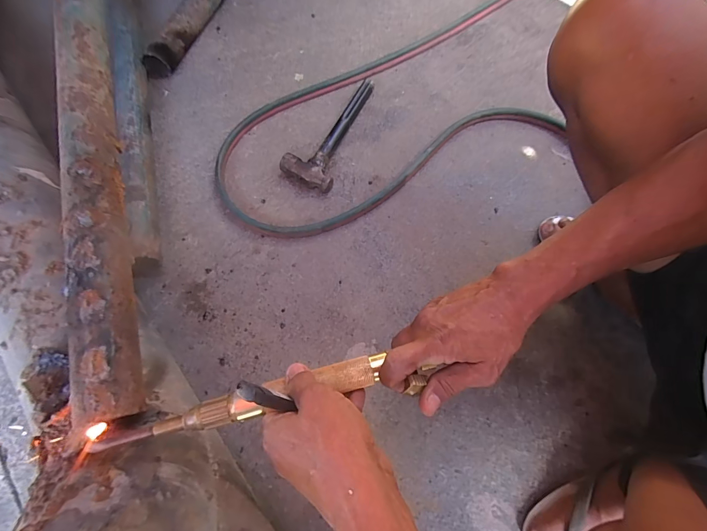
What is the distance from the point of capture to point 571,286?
0.298 m

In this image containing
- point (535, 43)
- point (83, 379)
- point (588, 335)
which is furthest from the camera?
point (535, 43)

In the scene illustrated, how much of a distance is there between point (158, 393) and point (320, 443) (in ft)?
0.958

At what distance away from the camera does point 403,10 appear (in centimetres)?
83.5

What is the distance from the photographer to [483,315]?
12.17 inches

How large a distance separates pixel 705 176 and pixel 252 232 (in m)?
0.591

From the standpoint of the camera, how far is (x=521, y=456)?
49.9 cm

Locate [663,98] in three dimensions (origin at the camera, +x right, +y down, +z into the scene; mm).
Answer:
(265, -143, 300)

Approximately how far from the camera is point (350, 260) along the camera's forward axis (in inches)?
24.46

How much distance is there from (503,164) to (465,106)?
0.156 m

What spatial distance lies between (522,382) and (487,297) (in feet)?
0.984

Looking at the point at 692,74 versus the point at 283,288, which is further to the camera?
the point at 283,288

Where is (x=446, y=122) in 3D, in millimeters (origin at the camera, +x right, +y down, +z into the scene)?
(192, -293, 721)

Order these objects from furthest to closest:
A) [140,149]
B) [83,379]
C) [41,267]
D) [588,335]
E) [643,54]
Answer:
[140,149] → [588,335] → [41,267] → [83,379] → [643,54]

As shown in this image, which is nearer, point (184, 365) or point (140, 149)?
point (184, 365)

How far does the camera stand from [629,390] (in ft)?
1.705

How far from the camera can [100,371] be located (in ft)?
1.102

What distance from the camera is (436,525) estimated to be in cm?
47.5

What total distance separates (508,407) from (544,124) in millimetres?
541

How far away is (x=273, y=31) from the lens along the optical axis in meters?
0.830

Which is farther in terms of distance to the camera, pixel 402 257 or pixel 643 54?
pixel 402 257

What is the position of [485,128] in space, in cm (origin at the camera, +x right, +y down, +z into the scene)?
(26.3, -27.2, 69.9)

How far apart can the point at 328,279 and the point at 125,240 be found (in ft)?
1.004
